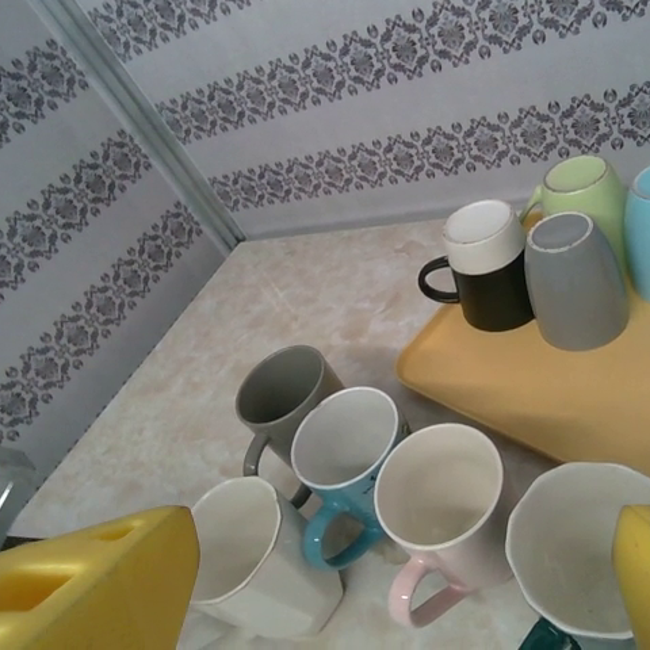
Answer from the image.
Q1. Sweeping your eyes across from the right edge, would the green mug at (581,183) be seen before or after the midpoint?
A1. before

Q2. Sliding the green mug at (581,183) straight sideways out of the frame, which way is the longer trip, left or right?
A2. left

